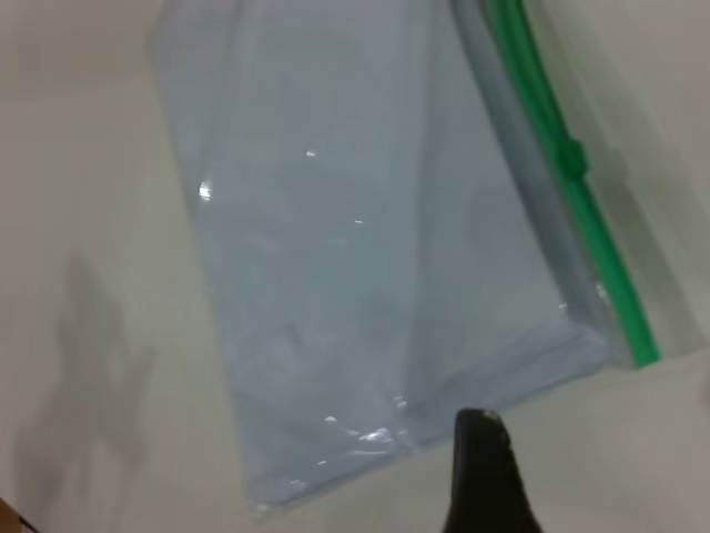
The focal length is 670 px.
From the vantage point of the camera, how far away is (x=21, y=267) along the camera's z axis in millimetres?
569

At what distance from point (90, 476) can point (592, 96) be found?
41.5cm

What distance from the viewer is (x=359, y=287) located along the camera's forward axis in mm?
306

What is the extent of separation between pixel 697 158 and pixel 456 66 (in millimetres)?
101

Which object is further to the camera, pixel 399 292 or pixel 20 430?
pixel 20 430

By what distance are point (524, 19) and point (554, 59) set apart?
0.064 ft

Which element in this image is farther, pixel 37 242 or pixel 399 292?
pixel 37 242

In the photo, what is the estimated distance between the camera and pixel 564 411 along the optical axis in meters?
0.238

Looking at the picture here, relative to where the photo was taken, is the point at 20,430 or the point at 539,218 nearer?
the point at 539,218

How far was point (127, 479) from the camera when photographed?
0.443 meters

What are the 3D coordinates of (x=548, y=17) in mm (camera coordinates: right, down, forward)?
(72, -92, 246)

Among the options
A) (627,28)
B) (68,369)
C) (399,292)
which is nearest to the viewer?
(627,28)

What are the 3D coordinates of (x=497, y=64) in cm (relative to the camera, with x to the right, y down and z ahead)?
(5.7, -7.9, 25.9)

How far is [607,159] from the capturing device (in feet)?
0.755

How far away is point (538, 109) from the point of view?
23.0 cm

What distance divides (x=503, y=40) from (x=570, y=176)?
0.215 ft

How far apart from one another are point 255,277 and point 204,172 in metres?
0.077

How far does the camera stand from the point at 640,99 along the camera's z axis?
0.733 ft

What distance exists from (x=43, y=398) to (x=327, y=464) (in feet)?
1.041

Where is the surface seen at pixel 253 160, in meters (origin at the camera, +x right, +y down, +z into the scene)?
(-0.051, -0.060, 0.361)

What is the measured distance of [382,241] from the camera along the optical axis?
298 millimetres

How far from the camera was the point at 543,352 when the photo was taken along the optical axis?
0.243 metres

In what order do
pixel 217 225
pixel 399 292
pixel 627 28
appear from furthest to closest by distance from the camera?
pixel 217 225 > pixel 399 292 > pixel 627 28
